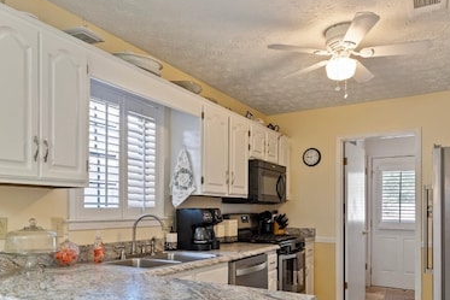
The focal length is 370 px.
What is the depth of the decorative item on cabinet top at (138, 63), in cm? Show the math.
Opposite edges: (113, 52), (161, 74)
True size ≈ 36.0 cm
Apparent size = √((161 − 113)² + (74 − 52)²) = 53 px
Depth = focal length × true size ÷ apparent size = 370 × 36.0 ÷ 53 = 251.3 cm
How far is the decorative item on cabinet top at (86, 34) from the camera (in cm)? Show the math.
Opposite edges: (69, 28), (102, 42)
True size ≈ 20.7 cm
Apparent size = √((102 − 69)² + (42 − 28)²) = 36 px
Depth = focal length × true size ÷ apparent size = 370 × 20.7 ÷ 36 = 212.8 cm
